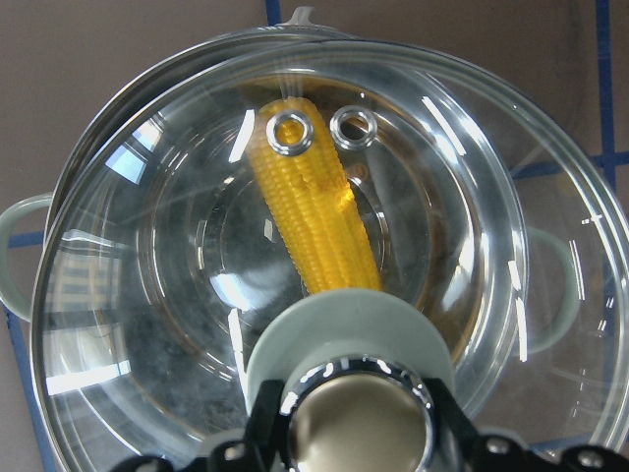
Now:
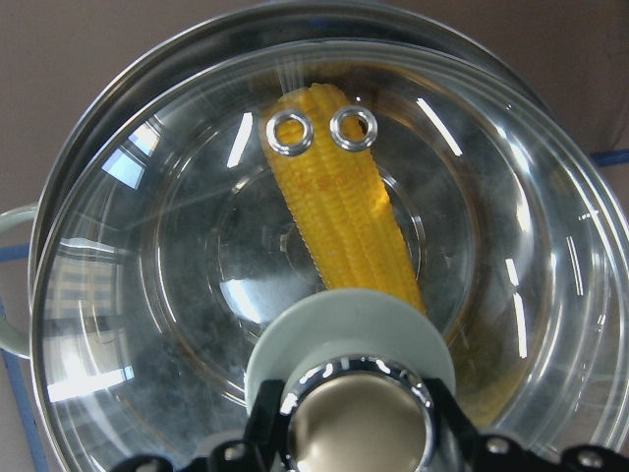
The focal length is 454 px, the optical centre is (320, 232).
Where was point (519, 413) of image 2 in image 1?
[457, 380]
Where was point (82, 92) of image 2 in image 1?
[89, 98]
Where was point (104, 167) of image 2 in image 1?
[108, 163]
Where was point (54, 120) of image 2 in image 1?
[64, 122]
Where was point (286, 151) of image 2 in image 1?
moved
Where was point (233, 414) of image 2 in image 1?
[215, 382]
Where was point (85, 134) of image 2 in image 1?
[95, 135]
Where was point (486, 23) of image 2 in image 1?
[449, 44]
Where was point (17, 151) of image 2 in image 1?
[30, 149]
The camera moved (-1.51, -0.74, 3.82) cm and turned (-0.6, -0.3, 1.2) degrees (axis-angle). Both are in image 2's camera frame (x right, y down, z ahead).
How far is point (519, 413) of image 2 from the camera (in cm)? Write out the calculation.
Match in image 1: (457, 380)
Lens distortion: small
Corrected for the turn = (457, 380) rotated by (0.6, 0.3, -1.2) degrees = (462, 372)
Parallax in x = 462 - 519 = -57 px
Pixels from centre = 462 - 320 = 142 px
Depth = (focal length · move right - pixels from centre · move ahead) / parallax = (454 · (-1.51) - 142 · 3.82) / (-57) = (-685.54 - 542.44) / (-57) = -1227.98 / (-57) = 21.5 cm
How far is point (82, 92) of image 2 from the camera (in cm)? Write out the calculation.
Match in image 1: (89, 98)
Lens distortion: small
Corrected for the turn = (89, 98) rotated by (0.6, 0.3, -1.2) degrees = (88, 98)
Parallax in x = 88 - 82 = 6 px, too small to triangulate
Depth by eye ≈ 29.9 cm
